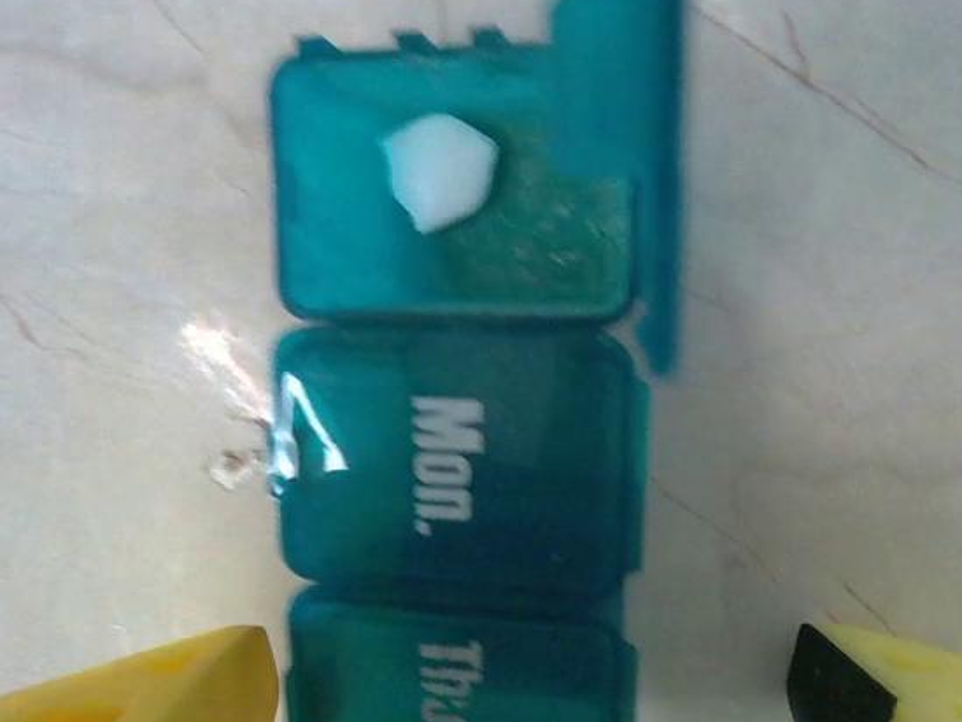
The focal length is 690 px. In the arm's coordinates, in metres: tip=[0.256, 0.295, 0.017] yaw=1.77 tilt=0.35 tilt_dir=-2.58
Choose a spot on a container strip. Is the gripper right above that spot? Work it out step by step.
Container strip: pixel (454, 488)
Where the gripper would land: (535, 661)
Gap right in the image ~ -0.009 m
Gap up in the image ~ 0.024 m
Image right, in the arm's axes = (cos(yaw), sin(yaw)) = (cos(1.77), sin(1.77)) = (-0.198, 0.980)
Image up, in the arm's axes = (-sin(yaw), cos(yaw)) = (-0.980, -0.198)
Move = gap right * image right + gap up * image up = -0.009 * (-0.198, 0.980) + 0.024 * (-0.980, -0.198) = (-0.022, -0.014) m
Target = tip + move = (0.256, 0.295) + (-0.022, -0.014) = (0.234, 0.281) m
Distance to move = sqrt((-0.022)**2 + (-0.014)**2) = 0.026 m
Lined up (within 0.02 m)? 0.026 >= 0.02, so no
